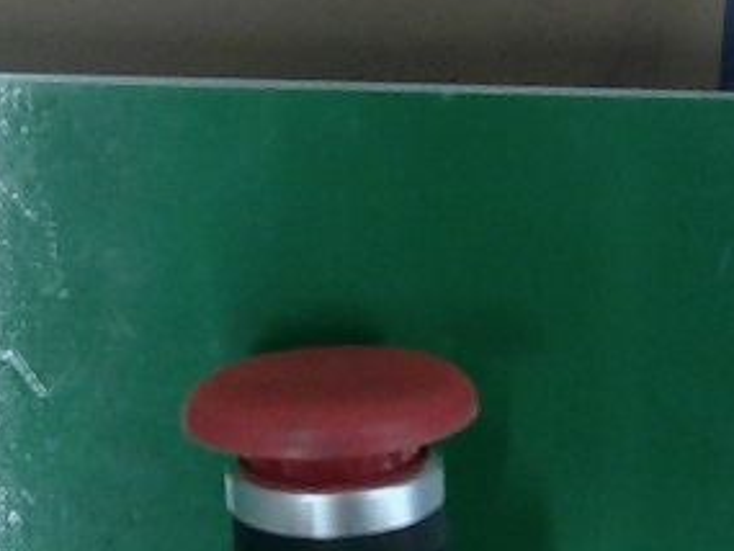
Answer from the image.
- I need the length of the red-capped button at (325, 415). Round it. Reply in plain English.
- 4 centimeters.
